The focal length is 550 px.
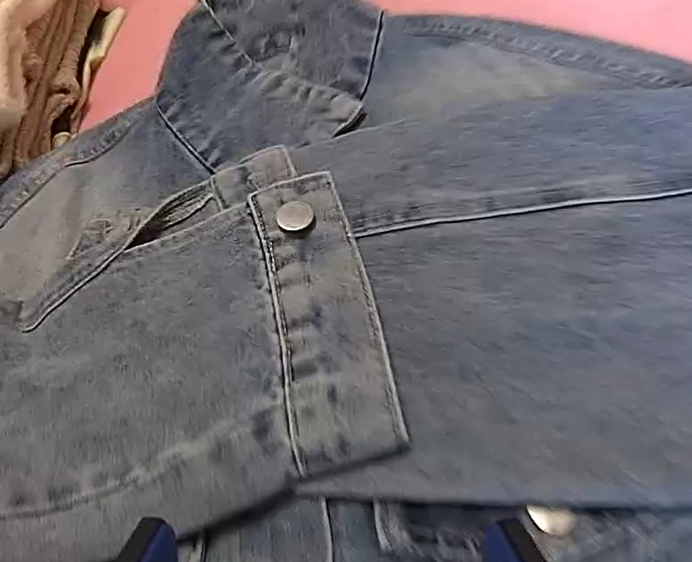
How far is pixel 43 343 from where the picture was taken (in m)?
0.248

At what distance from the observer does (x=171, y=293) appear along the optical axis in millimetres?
238

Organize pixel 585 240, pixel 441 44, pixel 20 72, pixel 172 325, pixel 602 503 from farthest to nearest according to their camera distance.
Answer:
pixel 20 72 > pixel 441 44 > pixel 172 325 > pixel 585 240 > pixel 602 503

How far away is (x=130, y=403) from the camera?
0.717 ft

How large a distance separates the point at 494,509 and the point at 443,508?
0.058ft

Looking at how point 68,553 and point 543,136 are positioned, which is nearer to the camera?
point 68,553

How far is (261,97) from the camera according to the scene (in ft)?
0.960

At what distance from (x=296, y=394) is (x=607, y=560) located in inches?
5.06

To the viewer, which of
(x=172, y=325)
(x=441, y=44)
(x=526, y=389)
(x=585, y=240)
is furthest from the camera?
(x=441, y=44)

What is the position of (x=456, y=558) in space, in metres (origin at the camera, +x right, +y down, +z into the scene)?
(0.038, 0.091, 0.161)

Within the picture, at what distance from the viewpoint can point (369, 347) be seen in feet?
0.670

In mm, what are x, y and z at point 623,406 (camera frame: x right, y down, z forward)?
(98, 40, 169)

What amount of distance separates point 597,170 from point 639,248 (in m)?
0.042

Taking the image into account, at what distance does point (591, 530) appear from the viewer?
0.153 m

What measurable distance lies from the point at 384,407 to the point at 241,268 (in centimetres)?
9.0

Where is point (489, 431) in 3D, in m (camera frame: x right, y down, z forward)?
(0.050, 0.051, 0.178)

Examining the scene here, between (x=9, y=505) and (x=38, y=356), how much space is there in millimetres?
79

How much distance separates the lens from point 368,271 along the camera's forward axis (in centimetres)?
22.0

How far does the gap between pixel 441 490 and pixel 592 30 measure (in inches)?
10.40

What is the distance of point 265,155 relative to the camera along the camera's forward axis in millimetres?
266

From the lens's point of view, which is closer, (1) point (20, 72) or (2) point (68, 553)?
(2) point (68, 553)

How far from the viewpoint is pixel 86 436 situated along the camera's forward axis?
215 mm

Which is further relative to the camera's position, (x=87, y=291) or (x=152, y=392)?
(x=87, y=291)
